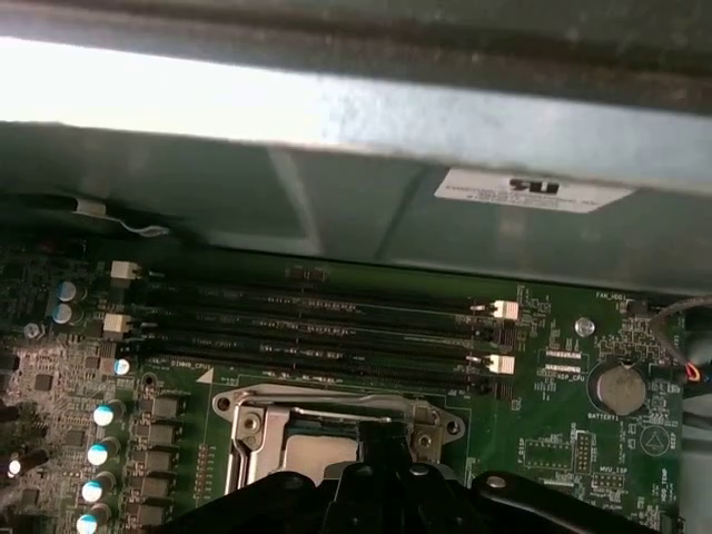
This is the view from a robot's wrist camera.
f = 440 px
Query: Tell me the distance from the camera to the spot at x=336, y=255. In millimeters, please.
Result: Around 170 mm.
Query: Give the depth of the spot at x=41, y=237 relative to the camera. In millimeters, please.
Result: Depth: 184 mm.
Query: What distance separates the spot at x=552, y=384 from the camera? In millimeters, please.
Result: About 182 mm from the camera.
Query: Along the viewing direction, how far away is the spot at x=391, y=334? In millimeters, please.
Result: Maybe 181 mm.
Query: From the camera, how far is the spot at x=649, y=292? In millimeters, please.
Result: Roughly 179 mm from the viewpoint.
